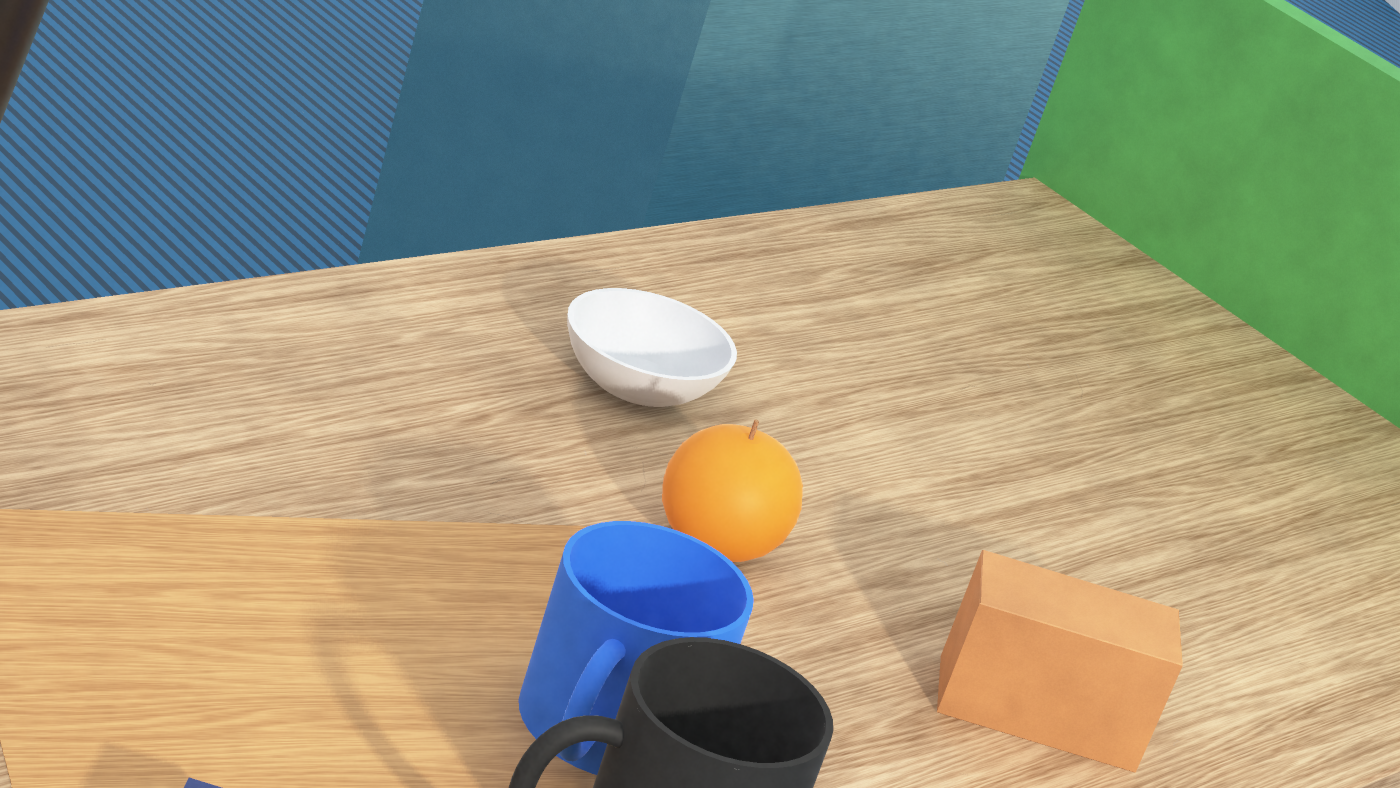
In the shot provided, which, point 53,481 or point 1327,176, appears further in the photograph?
point 1327,176

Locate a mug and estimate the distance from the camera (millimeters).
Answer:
(609, 643), 1180 millimeters

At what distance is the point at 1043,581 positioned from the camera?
4.385 ft

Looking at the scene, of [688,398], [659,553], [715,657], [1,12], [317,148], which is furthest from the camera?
[317,148]

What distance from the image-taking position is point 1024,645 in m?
1.311

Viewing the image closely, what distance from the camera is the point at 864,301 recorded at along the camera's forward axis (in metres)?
1.695

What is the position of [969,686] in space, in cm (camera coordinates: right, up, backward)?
(12.5, -13.6, -132.4)

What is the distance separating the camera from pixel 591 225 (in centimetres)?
261.4

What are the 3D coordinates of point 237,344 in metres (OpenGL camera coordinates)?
(-0.235, 0.025, -1.446)

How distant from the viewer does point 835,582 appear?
1.409m

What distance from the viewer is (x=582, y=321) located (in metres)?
1.526

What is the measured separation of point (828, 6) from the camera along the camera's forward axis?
256.6 centimetres

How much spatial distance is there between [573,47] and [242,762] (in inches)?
59.70

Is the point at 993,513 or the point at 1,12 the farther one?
the point at 993,513

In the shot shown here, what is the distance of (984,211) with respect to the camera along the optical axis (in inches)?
73.36

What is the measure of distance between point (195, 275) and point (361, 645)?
2.273 m

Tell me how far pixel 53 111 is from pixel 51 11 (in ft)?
1.046

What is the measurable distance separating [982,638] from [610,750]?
266mm

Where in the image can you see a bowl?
(648, 346)
